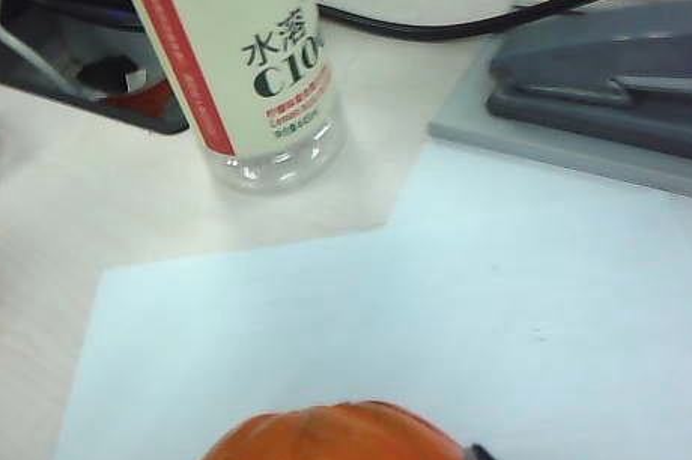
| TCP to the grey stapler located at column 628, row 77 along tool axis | 16.1 centimeters. |
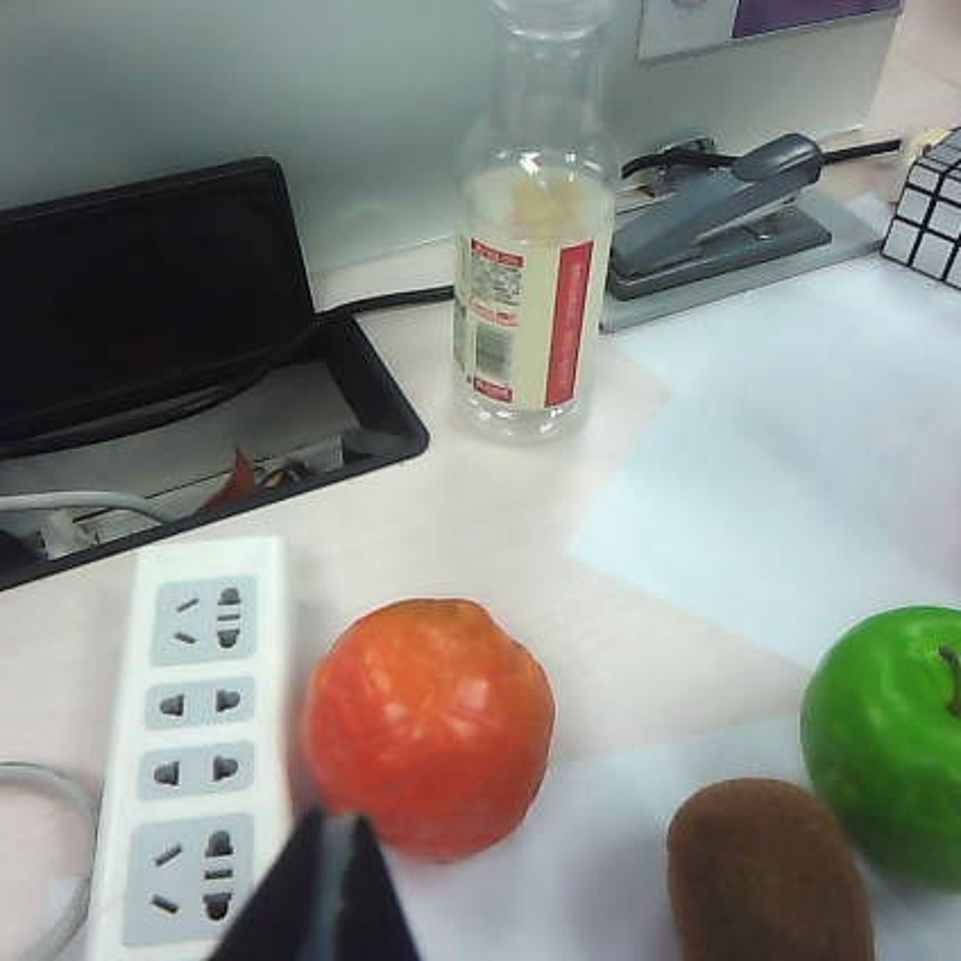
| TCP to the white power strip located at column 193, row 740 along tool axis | 16.5 centimeters. |
